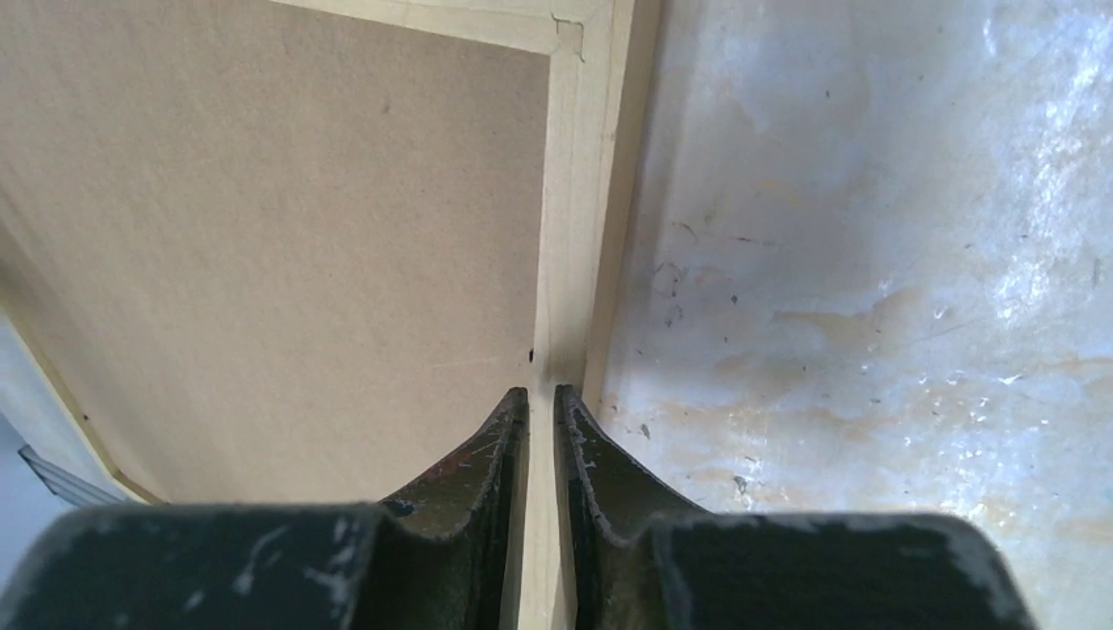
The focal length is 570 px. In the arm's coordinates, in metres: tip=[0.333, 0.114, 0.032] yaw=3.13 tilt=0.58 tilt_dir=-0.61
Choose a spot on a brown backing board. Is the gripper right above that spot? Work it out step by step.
Brown backing board: pixel (272, 156)
Spot straight below the gripper: (562, 372)
Error right in the picture ≈ -0.101 m
Error up in the picture ≈ 0.046 m
Picture right, in the arm's axes = (cos(yaw), sin(yaw)) = (cos(3.13), sin(3.13)) = (-1.000, 0.012)
Picture up, in the arm's axes = (-sin(yaw), cos(yaw)) = (-0.012, -1.000)
Move = error right × picture right + error up × picture up = -0.101 × (-1.000, 0.012) + 0.046 × (-0.012, -1.000) = (0.100, -0.047) m
Target = tip + move = (0.333, 0.114) + (0.100, -0.047) = (0.433, 0.067) m
Distance to move = √(0.100² + (-0.047)²) = 0.110 m
Lined up (within 0.02 m)? 0.110 ≥ 0.02, so no
